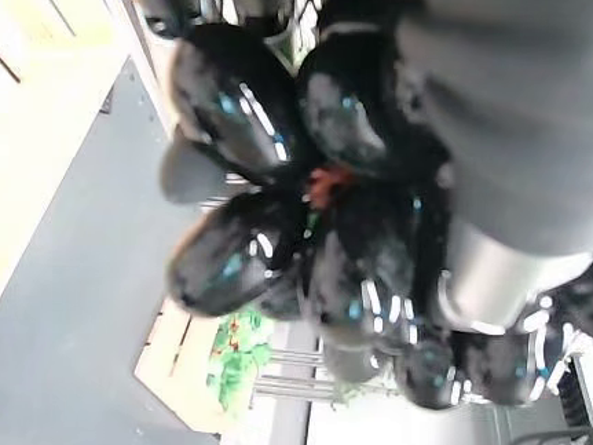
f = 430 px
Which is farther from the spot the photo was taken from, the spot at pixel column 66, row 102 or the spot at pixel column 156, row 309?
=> The spot at pixel column 156, row 309
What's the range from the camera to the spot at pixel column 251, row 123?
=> 94 millimetres
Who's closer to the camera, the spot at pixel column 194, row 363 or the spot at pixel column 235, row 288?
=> The spot at pixel column 235, row 288
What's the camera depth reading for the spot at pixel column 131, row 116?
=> 697 millimetres
